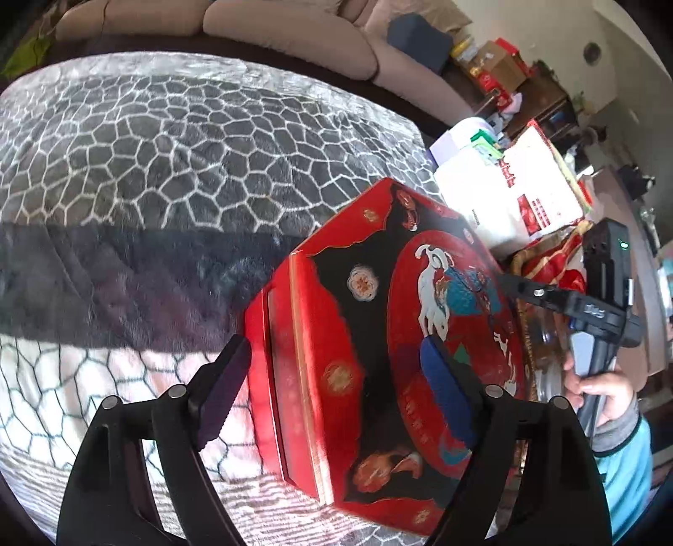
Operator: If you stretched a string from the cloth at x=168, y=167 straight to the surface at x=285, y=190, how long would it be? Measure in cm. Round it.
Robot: 12
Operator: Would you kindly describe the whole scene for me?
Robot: The photo shows a living space seen from above a table covered with a grey and white patterned cloth, with a brown sofa behind it. A black gripper is positioned around a decorated item in the middle, and a person's hand holds another device at the right. Various boxes and other items are cluttered in the background.
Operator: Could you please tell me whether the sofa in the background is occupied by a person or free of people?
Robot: Free of people, as far as visible.
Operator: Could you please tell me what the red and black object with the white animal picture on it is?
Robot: It is a decorative box with a red and black patterned design.
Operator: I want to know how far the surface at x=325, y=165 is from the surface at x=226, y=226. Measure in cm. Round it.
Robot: 14
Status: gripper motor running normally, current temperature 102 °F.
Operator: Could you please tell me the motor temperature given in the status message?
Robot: 102 °F
